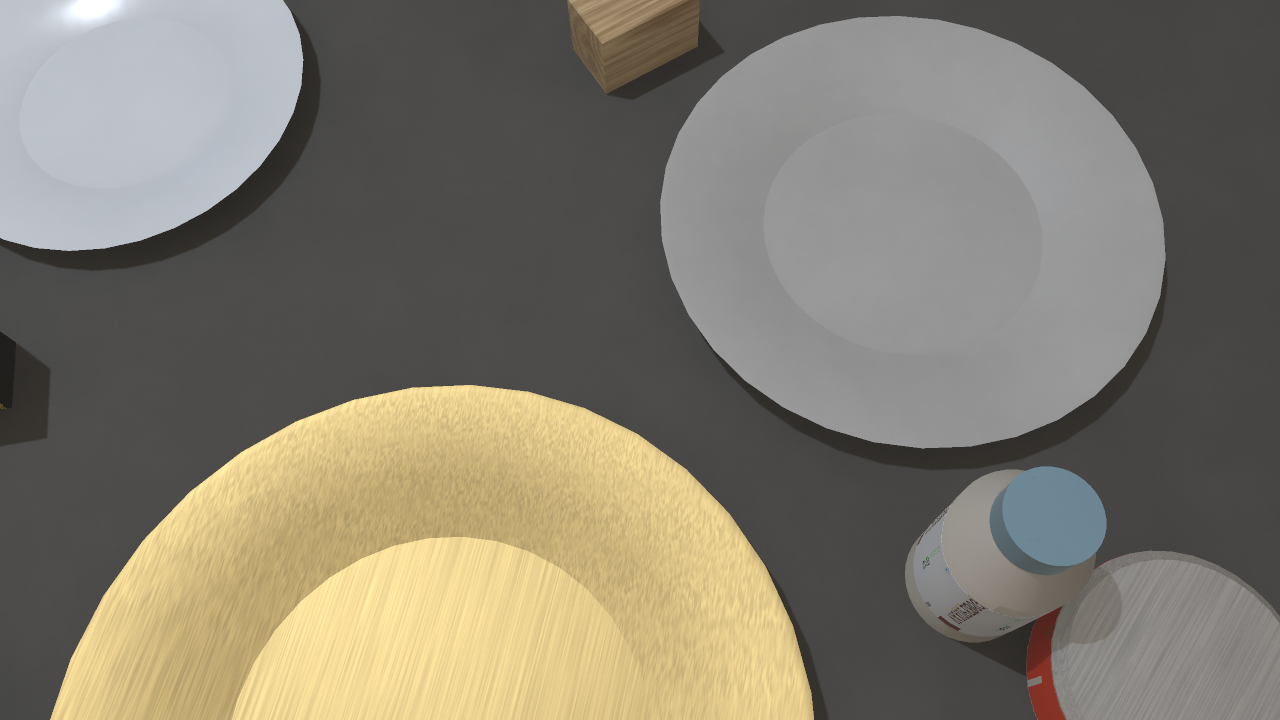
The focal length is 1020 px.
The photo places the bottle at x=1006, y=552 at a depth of 30.6cm.
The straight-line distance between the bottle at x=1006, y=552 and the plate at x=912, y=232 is 17.8cm.
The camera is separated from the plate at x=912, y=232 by 44.4cm.
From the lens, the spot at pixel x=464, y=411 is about 40.0cm away.
